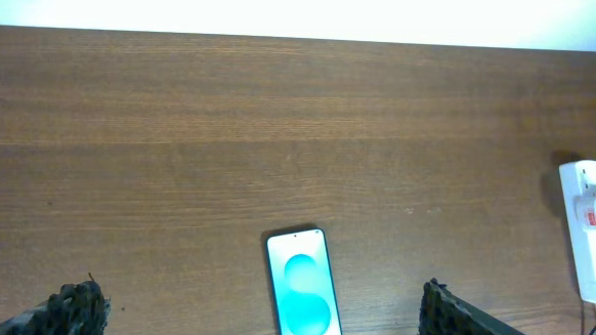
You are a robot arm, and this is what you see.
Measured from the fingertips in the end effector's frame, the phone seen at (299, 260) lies 1.5 inches right, 7.5 inches down and 10.1 inches forward.
